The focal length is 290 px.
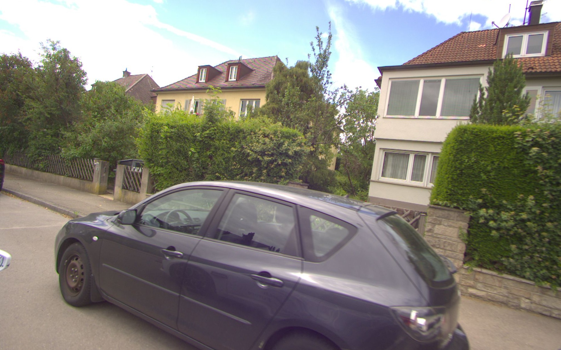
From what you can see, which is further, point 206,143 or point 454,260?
point 206,143

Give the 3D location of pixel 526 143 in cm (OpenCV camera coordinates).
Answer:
(344, -54, 405)

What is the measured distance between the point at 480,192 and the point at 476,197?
0.09 metres

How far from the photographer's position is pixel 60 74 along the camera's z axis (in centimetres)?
1181

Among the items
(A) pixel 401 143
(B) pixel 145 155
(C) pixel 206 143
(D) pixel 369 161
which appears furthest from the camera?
(D) pixel 369 161

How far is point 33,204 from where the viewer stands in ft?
26.0

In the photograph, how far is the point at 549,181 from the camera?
13.0 feet

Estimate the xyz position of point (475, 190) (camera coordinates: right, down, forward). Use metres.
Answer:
(2.97, 0.11, 4.42)

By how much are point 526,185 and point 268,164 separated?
446cm

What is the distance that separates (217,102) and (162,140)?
1.94 metres

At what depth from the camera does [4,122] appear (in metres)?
13.3

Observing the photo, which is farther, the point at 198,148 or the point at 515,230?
the point at 198,148

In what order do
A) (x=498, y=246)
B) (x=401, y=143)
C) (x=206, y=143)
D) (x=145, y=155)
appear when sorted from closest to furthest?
(x=498, y=246), (x=206, y=143), (x=145, y=155), (x=401, y=143)

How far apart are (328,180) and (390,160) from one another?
297 centimetres

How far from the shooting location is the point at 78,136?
12.0 m

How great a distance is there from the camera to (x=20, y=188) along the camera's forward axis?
9.70m

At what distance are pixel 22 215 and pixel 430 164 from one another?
13405 mm

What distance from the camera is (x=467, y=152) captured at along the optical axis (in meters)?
4.44

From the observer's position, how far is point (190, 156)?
25.1ft

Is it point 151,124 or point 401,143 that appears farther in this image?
point 401,143

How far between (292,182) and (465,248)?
3232 millimetres

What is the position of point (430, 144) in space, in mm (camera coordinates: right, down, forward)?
(6205, -1543, 12008)

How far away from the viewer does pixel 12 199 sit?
326 inches
